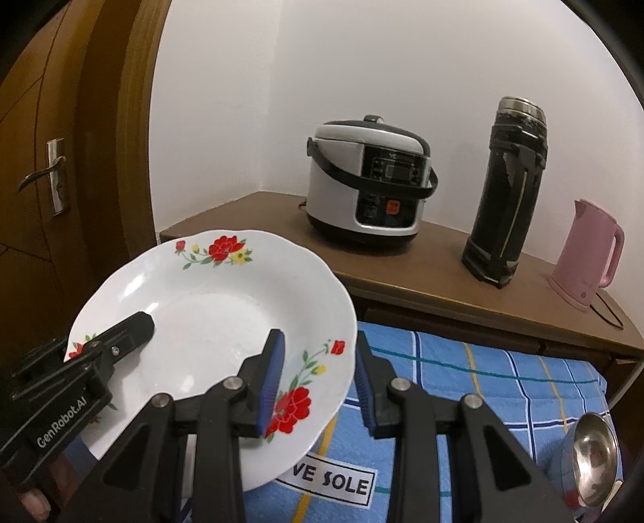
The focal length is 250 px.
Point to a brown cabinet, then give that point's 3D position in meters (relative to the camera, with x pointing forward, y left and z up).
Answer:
(402, 269), at (0.354, -0.132, 0.008)

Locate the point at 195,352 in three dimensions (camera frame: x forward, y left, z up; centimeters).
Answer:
(13.0, 7.2, -4.7)

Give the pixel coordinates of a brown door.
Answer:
(48, 177)

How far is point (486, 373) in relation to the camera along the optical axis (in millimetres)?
234

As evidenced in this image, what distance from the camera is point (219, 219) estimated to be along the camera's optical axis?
0.467 m

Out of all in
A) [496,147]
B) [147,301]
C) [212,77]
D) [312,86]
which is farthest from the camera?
[312,86]

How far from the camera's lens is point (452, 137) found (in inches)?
19.88

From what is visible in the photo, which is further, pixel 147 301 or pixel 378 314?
pixel 378 314

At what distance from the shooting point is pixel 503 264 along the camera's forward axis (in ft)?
1.048

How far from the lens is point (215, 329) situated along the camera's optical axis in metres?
0.143

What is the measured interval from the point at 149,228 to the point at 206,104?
0.279 metres

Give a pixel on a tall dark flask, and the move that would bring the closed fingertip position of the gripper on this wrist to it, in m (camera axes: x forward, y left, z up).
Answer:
(507, 193), offset (0.151, -0.300, 0.164)

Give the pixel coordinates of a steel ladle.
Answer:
(594, 459)

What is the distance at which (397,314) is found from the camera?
327mm

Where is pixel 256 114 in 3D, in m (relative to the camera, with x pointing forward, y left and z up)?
(0.563, 0.163, 0.445)

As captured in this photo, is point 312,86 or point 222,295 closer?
point 222,295

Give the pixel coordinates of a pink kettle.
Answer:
(587,262)

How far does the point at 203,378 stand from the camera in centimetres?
11.9

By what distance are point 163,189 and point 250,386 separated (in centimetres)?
42.5

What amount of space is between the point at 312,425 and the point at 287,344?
57 mm

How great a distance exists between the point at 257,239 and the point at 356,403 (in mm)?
170

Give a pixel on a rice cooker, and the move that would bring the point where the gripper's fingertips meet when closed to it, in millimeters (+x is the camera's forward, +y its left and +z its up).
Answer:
(368, 181), offset (187, -73, 166)

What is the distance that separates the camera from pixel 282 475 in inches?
5.50
